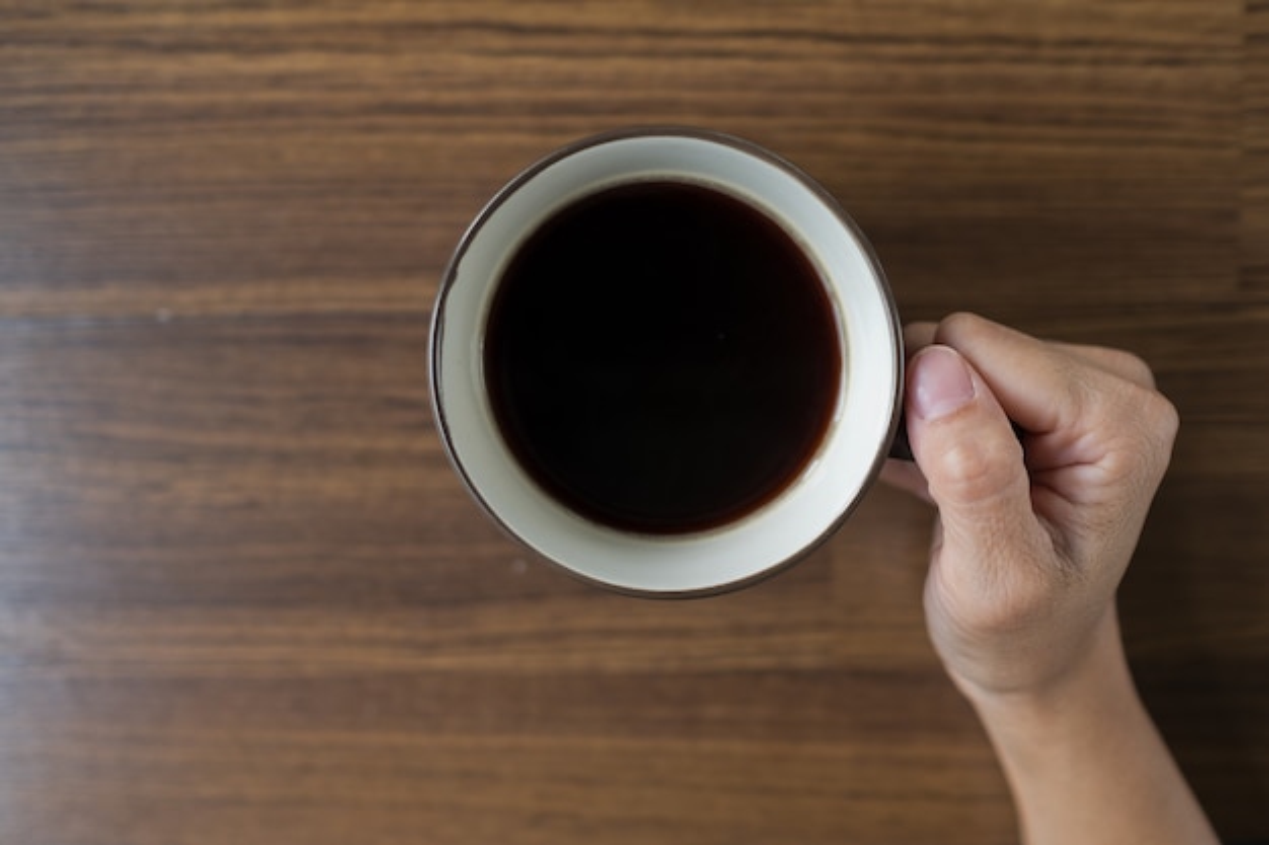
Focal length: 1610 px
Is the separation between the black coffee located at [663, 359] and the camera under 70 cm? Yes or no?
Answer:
yes
